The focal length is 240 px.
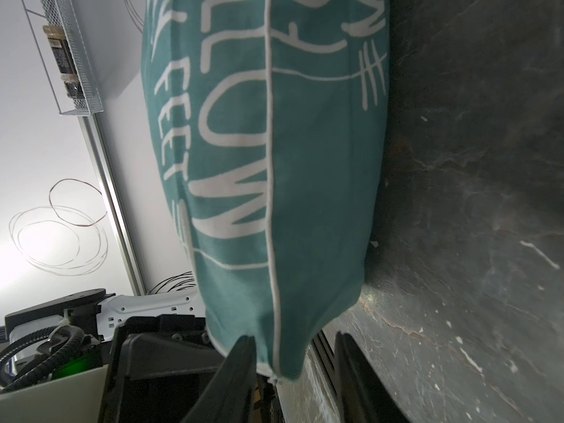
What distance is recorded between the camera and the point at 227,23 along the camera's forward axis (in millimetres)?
104

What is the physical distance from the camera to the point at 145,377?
0.428 feet

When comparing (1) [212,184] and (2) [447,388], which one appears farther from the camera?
(2) [447,388]

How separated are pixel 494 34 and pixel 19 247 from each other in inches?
37.58

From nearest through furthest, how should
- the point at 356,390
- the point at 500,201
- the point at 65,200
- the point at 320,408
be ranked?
the point at 356,390 < the point at 500,201 < the point at 320,408 < the point at 65,200

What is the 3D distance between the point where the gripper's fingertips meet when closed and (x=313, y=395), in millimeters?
404

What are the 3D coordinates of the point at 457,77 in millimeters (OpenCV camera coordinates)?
(97, -69, 125)

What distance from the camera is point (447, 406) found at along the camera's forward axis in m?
0.153

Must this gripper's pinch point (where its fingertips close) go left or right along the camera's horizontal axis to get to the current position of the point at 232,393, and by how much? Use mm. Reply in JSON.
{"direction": "left", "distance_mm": 20}

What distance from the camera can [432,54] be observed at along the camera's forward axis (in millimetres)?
138

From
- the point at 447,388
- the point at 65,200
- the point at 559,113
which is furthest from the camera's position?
the point at 65,200

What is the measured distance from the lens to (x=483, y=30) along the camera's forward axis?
0.110 metres

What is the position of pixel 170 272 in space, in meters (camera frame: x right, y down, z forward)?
(-0.354, 0.181, 0.777)

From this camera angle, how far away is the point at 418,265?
0.165 meters

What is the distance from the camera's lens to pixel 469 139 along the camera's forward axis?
122 mm

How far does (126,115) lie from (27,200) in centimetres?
30.9

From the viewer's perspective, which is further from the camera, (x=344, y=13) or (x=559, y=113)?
(x=344, y=13)

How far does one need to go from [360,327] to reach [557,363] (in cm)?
16.5

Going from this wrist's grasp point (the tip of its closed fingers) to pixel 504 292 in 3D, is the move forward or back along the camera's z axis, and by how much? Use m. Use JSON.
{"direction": "forward", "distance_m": 0.018}

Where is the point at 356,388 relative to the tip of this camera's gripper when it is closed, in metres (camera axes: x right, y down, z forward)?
(0.015, -0.003, -0.028)

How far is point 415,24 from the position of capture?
0.147 meters

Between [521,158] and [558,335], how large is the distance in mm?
73

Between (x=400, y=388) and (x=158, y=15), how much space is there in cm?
29.2

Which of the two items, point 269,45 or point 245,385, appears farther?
point 269,45

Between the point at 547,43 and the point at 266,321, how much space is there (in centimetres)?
15.4

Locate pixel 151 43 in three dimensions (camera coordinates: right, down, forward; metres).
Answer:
(-0.068, -0.082, 0.127)

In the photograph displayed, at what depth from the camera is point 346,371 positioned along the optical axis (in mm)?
80
